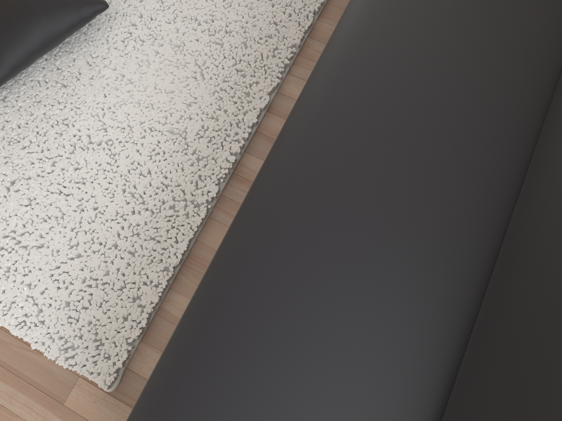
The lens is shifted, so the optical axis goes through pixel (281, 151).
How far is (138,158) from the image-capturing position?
166 cm

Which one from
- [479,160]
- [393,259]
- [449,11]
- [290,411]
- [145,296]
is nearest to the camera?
[290,411]

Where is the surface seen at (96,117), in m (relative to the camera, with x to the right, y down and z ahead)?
(-0.66, -0.12, 1.73)

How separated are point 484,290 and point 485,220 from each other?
0.15 metres

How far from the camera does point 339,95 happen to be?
3.97 ft

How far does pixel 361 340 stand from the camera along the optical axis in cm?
101

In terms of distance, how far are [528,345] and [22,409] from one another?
1406 millimetres

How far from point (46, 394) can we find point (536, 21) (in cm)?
174

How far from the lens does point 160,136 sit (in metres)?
1.68

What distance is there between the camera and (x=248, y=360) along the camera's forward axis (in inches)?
39.6

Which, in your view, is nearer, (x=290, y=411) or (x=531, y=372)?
(x=531, y=372)

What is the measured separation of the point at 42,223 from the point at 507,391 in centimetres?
141

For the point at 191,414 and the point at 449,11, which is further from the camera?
the point at 449,11

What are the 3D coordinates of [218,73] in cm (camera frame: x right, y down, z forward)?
(-23, -28, 176)

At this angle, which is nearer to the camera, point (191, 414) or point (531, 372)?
point (531, 372)

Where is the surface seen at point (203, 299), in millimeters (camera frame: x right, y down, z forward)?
(-171, 328, 1064)

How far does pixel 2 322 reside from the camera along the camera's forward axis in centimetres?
149

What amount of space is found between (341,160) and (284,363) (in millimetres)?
462

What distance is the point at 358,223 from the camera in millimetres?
1092

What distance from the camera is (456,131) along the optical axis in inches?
45.5

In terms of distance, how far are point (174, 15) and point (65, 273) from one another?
101 centimetres

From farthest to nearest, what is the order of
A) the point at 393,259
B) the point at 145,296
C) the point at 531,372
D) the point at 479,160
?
the point at 145,296, the point at 479,160, the point at 393,259, the point at 531,372

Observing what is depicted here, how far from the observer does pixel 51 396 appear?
1.44 m
